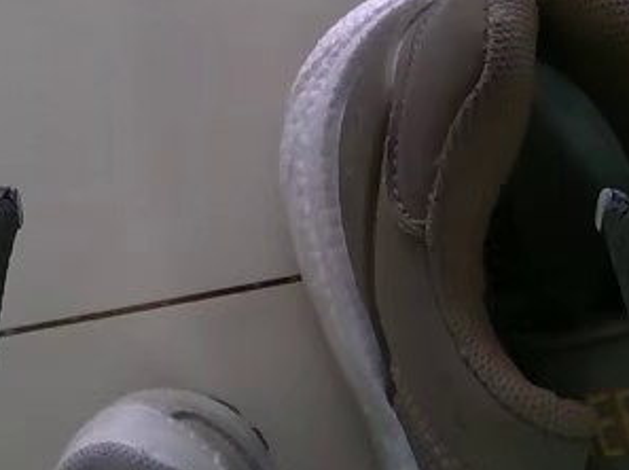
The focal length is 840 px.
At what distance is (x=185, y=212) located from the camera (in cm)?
23.4

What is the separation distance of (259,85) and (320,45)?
2.6 centimetres

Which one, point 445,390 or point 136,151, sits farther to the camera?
point 136,151

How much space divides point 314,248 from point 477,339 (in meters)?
0.062

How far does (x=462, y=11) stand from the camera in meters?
0.139

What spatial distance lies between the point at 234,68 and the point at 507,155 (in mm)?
119

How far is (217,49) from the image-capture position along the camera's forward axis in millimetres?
242

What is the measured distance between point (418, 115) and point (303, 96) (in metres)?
0.071

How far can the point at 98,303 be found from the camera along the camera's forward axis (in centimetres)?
22.6

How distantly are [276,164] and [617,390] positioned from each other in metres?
0.117

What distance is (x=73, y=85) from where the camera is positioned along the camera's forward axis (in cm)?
23.7

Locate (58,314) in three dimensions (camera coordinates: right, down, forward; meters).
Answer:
(-0.069, 0.021, 0.225)

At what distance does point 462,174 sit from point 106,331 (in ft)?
0.392

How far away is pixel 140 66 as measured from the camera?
0.786ft

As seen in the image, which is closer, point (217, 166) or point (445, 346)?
point (445, 346)

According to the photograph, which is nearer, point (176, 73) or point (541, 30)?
point (541, 30)

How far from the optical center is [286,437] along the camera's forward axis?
0.732 ft

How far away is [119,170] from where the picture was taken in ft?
0.768

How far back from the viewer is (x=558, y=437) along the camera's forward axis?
14.6 cm

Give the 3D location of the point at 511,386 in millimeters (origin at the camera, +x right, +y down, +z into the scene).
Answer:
(32, 25, 146)

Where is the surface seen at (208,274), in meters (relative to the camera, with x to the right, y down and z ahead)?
(-0.029, 0.010, 0.231)
